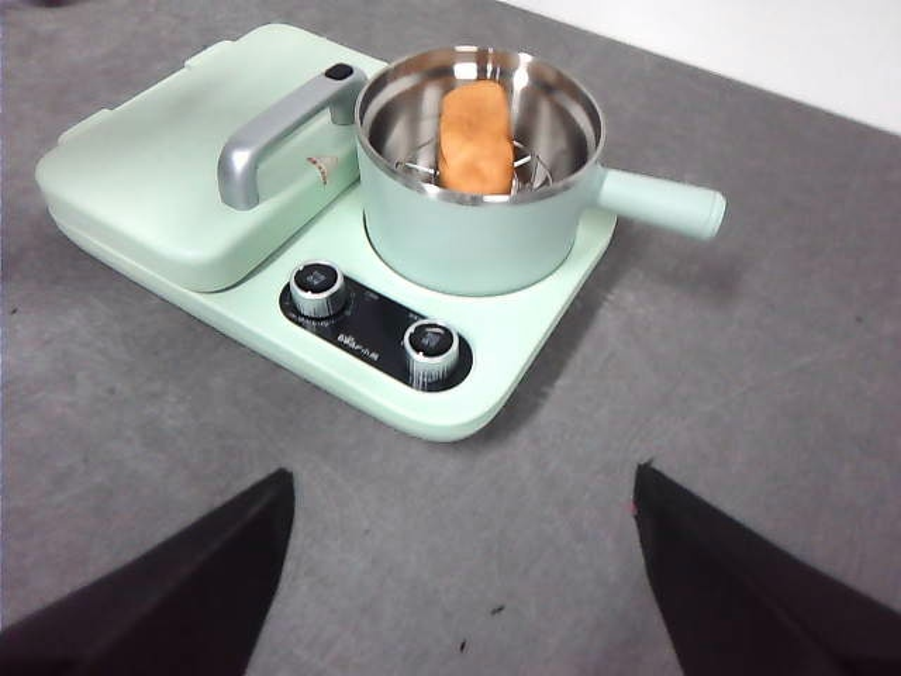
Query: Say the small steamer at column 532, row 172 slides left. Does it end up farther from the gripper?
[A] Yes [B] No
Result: [B]
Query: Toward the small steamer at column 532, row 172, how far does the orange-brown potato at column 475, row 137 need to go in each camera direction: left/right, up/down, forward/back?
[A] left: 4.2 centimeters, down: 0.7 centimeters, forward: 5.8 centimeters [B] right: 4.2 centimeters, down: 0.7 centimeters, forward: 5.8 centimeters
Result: [B]
